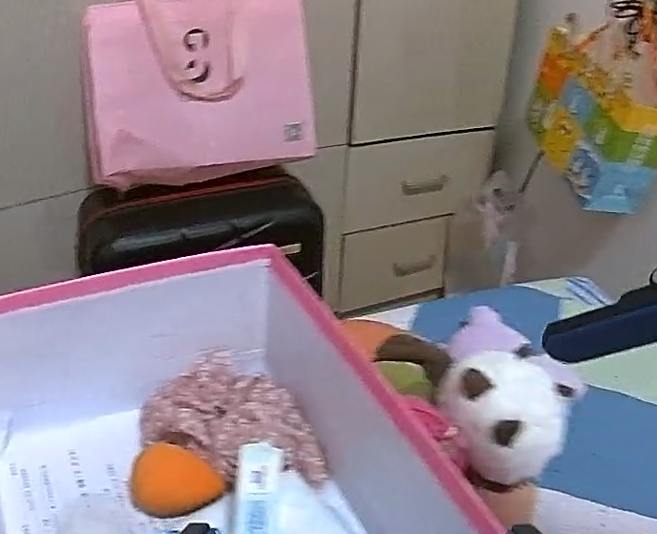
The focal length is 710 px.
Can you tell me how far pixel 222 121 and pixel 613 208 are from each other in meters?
0.62

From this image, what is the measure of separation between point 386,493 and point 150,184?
796 mm

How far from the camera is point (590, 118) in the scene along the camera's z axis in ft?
3.42

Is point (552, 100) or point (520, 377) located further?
point (552, 100)

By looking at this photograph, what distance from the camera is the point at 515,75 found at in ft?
4.54

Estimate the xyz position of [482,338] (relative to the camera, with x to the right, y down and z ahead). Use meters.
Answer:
(0.111, 0.050, 0.507)

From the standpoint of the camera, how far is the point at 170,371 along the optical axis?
46.0 cm

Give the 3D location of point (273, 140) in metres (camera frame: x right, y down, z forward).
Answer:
(-0.081, -0.187, 1.042)

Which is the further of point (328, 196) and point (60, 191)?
point (328, 196)

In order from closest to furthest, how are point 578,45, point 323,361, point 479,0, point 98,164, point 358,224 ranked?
point 323,361 → point 98,164 → point 578,45 → point 479,0 → point 358,224

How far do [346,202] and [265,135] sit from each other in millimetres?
366

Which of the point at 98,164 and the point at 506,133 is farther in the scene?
the point at 506,133

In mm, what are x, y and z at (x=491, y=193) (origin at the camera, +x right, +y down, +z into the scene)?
(329, -155, 1426)

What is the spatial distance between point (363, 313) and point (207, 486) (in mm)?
1160

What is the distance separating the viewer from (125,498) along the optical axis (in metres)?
0.40

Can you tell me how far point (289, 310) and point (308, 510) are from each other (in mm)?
121

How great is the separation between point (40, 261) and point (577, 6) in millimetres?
1035

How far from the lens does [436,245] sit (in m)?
1.54

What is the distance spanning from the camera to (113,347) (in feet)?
1.42

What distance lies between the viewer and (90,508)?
1.115ft

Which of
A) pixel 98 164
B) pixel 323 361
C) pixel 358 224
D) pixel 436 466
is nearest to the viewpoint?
pixel 436 466

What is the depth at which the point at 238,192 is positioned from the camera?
105.7cm

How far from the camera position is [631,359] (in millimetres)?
560
